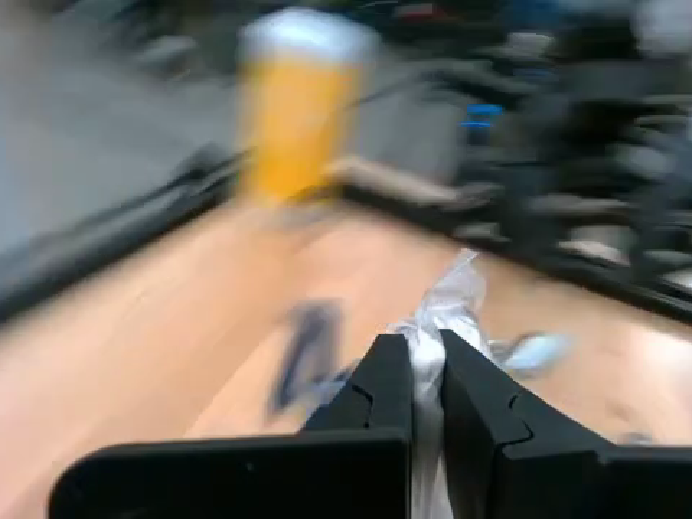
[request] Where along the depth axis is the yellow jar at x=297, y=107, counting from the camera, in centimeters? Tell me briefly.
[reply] The estimated depth of the yellow jar at x=297, y=107 from the camera is 49 cm.
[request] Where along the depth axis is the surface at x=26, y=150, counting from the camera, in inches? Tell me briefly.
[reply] The camera sees the surface at x=26, y=150 at a depth of 96 in.
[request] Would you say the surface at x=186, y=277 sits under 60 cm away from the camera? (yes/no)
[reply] yes
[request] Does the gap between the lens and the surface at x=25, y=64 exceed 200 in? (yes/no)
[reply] no
